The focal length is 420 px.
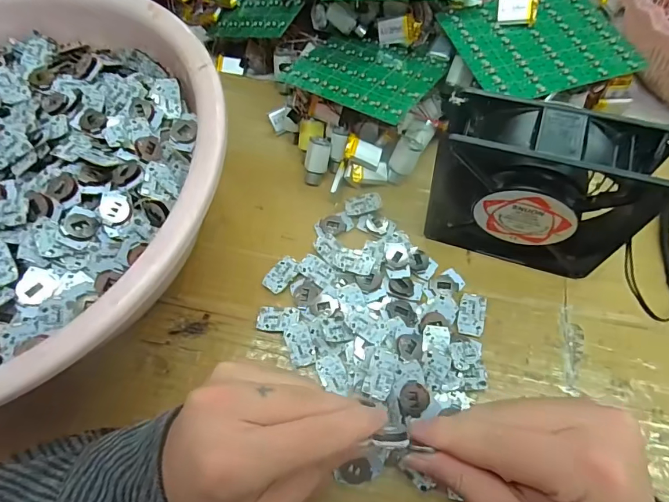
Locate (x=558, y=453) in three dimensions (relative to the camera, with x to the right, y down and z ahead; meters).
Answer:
(0.090, 0.081, 0.163)

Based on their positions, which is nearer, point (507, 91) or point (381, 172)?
point (507, 91)

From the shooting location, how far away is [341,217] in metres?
0.337

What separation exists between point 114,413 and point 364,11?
0.370 meters

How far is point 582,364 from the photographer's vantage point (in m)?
0.275

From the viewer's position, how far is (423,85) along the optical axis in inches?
12.59

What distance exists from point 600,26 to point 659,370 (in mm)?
263

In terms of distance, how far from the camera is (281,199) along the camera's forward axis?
14.15 inches

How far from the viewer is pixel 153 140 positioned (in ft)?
0.965

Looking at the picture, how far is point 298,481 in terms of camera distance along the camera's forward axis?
0.202 metres

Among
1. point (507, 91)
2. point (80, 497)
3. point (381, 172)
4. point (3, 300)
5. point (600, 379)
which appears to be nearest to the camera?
point (80, 497)

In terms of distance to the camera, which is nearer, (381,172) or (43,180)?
(43,180)

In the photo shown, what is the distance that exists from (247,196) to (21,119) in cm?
16.3

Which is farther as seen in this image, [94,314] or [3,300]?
[3,300]

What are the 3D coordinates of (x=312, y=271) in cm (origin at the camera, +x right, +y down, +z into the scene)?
(-1.6, 1.5, 31.8)

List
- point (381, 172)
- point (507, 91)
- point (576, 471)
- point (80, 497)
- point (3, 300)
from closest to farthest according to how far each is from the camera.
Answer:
1. point (576, 471)
2. point (80, 497)
3. point (3, 300)
4. point (507, 91)
5. point (381, 172)

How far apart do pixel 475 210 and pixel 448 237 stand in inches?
1.90

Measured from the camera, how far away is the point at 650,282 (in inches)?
11.63

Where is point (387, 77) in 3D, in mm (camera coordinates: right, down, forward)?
(42, -136, 328)

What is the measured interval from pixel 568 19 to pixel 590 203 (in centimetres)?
19.8

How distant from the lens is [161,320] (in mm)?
315

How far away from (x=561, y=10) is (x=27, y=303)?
0.436 metres

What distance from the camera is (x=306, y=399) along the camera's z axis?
0.199 metres
